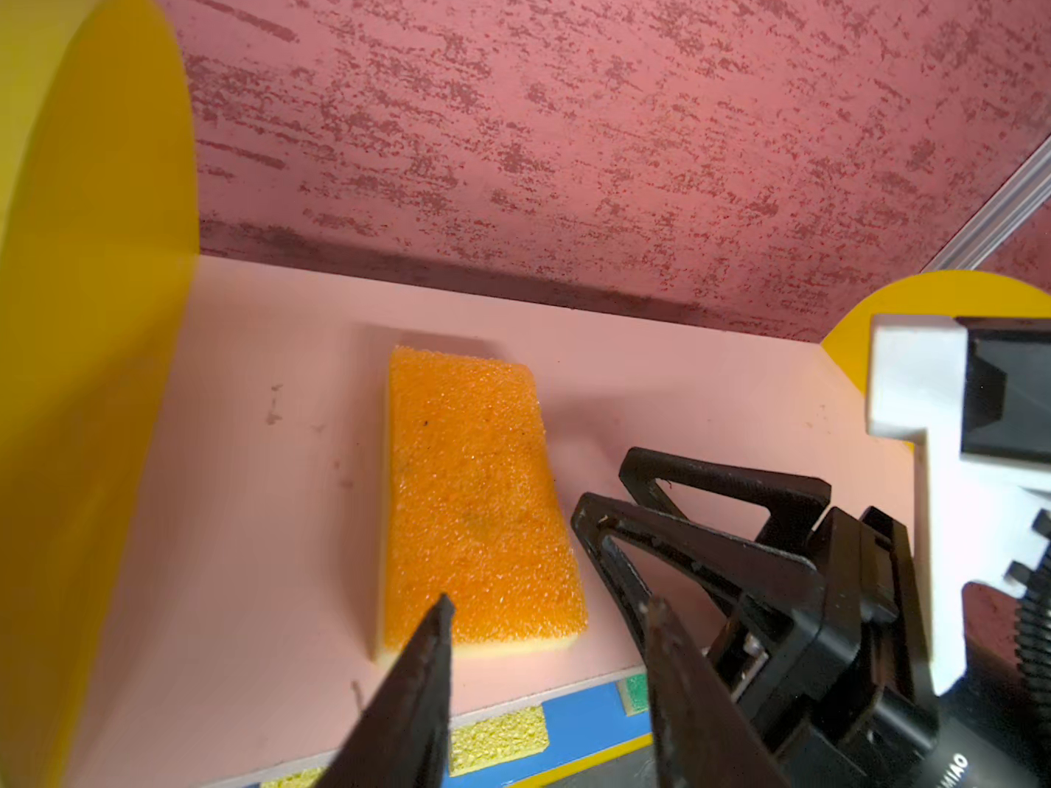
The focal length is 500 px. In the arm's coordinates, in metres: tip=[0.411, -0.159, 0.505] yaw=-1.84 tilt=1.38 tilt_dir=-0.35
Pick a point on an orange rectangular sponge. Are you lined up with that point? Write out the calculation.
Orange rectangular sponge: at (473, 522)
Spot straight below the gripper: (430, 764)
Offset right in the image ≈ -0.001 m
Offset up in the image ≈ 0.061 m
Image right, in the arm's axes = (cos(yaw), sin(yaw)) = (cos(-1.84), sin(-1.84)) = (-0.266, -0.964)
Image up, in the arm's axes = (-sin(yaw), cos(yaw)) = (0.964, -0.266)
Move = offset right × image right + offset up × image up = -0.001 × (-0.266, -0.964) + 0.061 × (0.964, -0.266) = (0.059, -0.015) m
Target = tip + move = (0.411, -0.159) + (0.059, -0.015) = (0.470, -0.174) m
Length of the move = √(0.059² + (-0.015)²) = 0.061 m
Lined up (within 0.02 m)? 0.061 ≥ 0.02, so no
